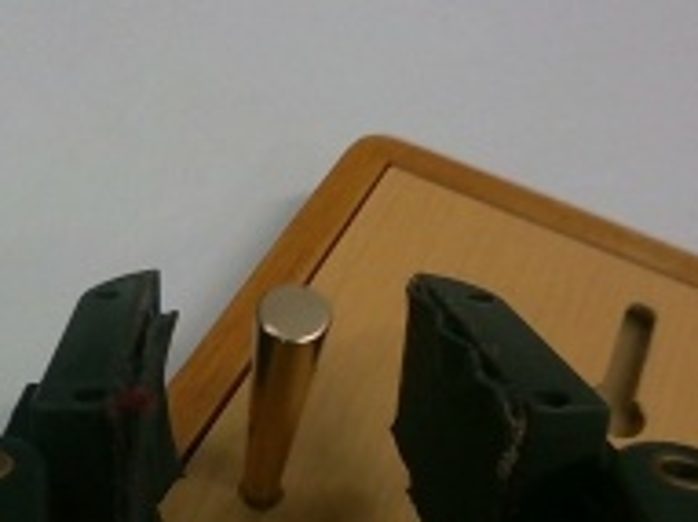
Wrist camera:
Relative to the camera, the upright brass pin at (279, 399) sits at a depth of 9 centimeters.
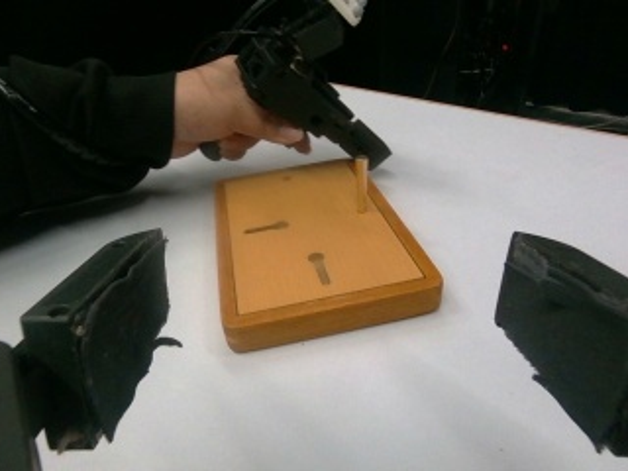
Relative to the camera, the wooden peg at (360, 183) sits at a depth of 30 centimeters.
